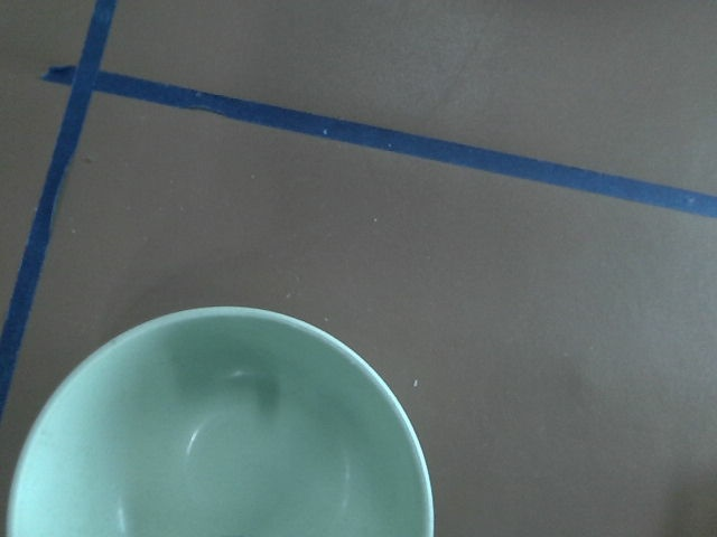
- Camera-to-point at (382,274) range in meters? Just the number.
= 0.230
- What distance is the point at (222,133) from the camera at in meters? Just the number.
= 0.236
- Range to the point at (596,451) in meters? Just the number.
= 0.224
